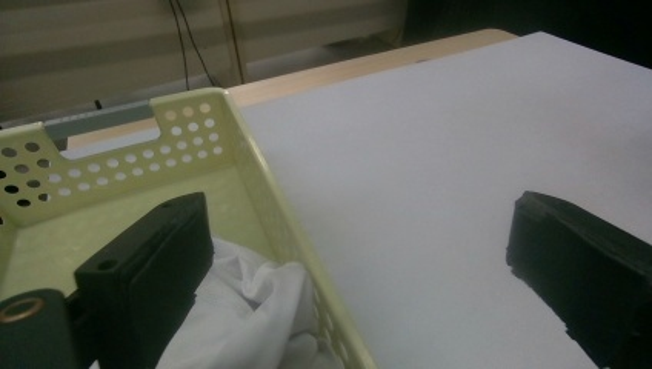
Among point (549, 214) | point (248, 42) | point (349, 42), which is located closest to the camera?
point (549, 214)

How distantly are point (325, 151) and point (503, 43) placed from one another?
0.446 metres

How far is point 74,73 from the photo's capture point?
1152mm

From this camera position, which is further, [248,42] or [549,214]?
[248,42]

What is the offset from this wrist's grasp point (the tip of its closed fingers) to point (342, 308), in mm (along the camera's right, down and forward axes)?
(-3, 47, 34)

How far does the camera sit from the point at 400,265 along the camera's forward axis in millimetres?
261

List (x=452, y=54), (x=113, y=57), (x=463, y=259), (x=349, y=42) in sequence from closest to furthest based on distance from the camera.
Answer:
(x=463, y=259) → (x=452, y=54) → (x=113, y=57) → (x=349, y=42)

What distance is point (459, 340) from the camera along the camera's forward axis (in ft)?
0.716

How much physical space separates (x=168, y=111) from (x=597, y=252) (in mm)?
304

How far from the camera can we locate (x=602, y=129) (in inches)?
15.59

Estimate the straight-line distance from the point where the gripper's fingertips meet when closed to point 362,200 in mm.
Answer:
200

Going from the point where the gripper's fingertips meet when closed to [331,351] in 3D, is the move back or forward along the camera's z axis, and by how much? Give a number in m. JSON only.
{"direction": "forward", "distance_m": 0.042}

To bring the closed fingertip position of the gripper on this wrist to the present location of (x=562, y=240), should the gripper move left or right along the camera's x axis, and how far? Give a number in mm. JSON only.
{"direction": "right", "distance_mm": 42}

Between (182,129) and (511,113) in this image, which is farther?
(511,113)

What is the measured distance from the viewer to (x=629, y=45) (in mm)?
710

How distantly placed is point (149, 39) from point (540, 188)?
1350 millimetres

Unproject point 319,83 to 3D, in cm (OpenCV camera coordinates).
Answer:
(-1.1, -15.7, 51.7)

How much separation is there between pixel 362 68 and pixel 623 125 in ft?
1.184

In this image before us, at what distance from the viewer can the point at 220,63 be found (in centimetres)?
142.5

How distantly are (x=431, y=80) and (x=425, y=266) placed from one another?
32.4 centimetres

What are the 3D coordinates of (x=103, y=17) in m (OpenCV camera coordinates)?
(-0.750, -0.563, 1.115)

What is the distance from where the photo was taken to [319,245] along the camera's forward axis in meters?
0.275

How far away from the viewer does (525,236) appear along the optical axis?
8.4 cm

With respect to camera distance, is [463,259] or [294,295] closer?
[294,295]

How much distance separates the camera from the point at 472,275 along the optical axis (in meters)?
0.253

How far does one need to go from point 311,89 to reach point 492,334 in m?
0.361

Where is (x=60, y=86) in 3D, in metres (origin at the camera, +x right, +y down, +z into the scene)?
(-0.926, -0.342, 1.154)
